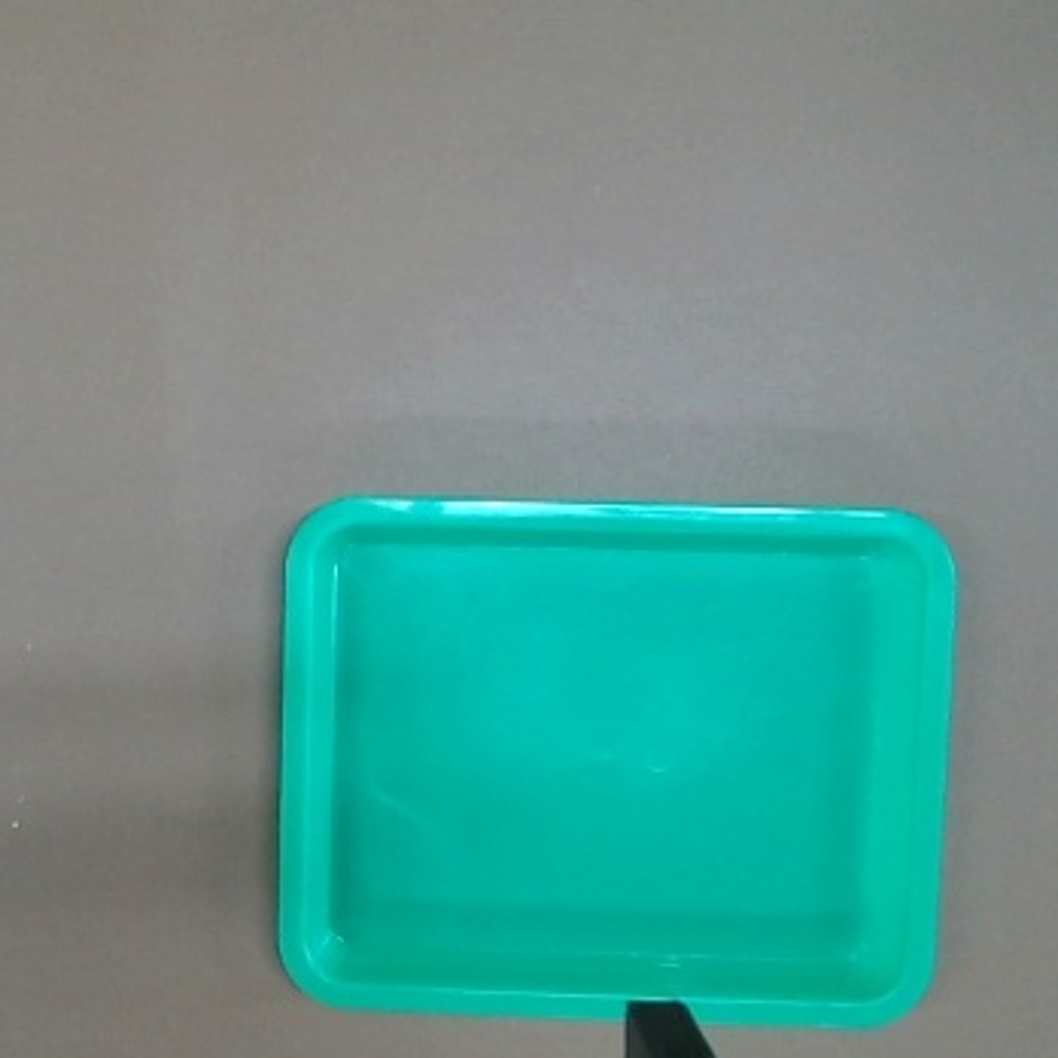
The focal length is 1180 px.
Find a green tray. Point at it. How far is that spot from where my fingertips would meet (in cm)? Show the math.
Where the fingertips would meet: at (279, 1026), depth ≈ 16.4 cm
Green tray: at (615, 752), depth ≈ 61.3 cm
Ahead = object depth - fingertip depth = 61.3 - 16.4 = 44.9 cm
Right of the fingertips ≈ 14.5 cm
Down from the fingertips ≈ 2.1 cm
Straight-line distance = √(ahead² + right² + down²) = √(44.9² + 14.5² + 2.1²) = 47.2 cm
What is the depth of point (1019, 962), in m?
0.606
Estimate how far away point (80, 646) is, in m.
0.624
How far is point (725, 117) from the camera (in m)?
0.588
